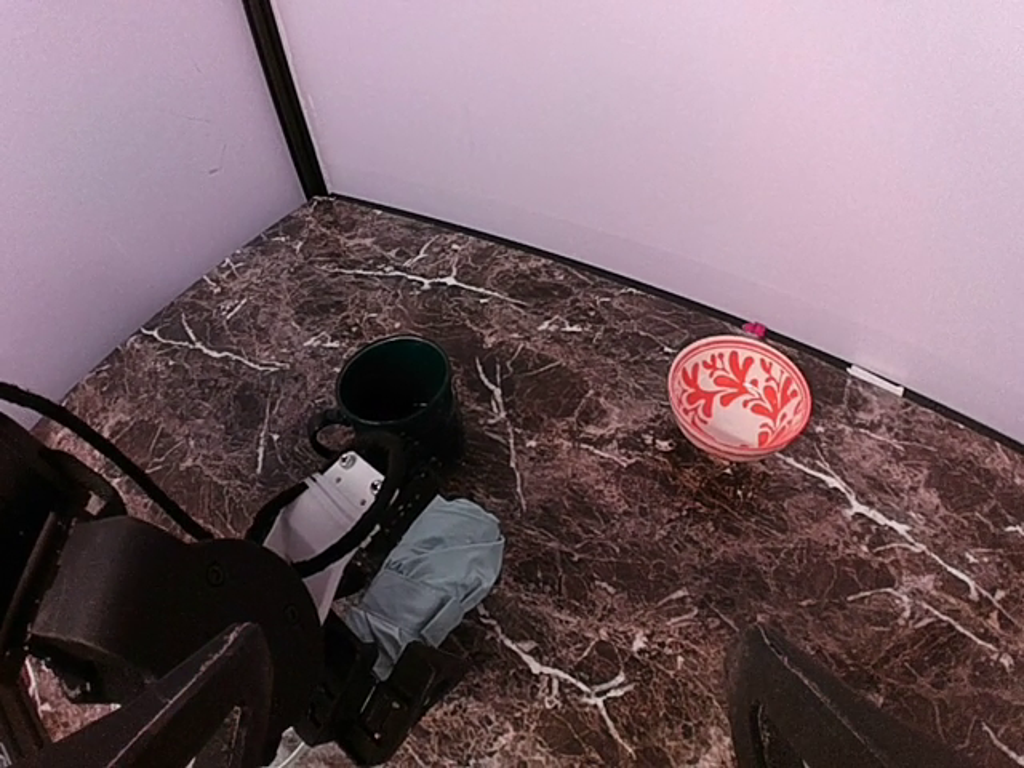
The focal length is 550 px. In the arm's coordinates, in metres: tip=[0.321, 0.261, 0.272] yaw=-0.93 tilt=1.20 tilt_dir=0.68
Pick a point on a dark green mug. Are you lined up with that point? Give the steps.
Dark green mug: pixel (392, 384)
Where the gripper would land if lowered vertically: (540, 758)
Error right in the picture ≈ -0.109 m
Error up in the picture ≈ 0.279 m
Picture right, in the arm's axes = (cos(yaw), sin(yaw)) = (cos(-0.93), sin(-0.93)) = (0.598, -0.802)
Picture up, in the arm's axes = (-sin(yaw), cos(yaw)) = (0.802, 0.598)
Move = error right × picture right + error up × picture up = -0.109 × (0.598, -0.802) + 0.279 × (0.802, 0.598) = (0.159, 0.254) m
Target = tip + move = (0.321, 0.261) + (0.159, 0.254) = (0.480, 0.515) m
Distance to move = √(0.159² + 0.254²) = 0.300 m
Lined up (within 0.02 m)? 0.300 ≥ 0.02, so no
